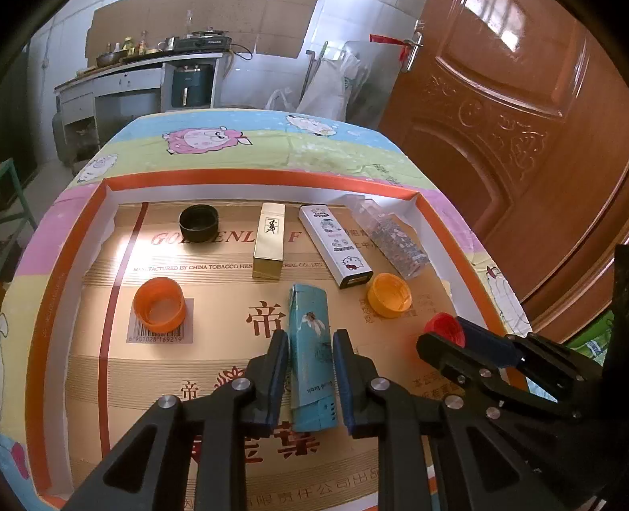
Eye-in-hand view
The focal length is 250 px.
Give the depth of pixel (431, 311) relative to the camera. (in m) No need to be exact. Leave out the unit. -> 0.17
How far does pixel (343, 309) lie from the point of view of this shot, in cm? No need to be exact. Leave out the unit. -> 15
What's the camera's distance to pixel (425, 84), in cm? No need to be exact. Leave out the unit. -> 61
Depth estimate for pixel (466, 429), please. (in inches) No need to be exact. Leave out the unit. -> 2
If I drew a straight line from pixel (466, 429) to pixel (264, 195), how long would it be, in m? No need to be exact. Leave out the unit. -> 0.20
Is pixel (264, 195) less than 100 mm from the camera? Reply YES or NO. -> NO
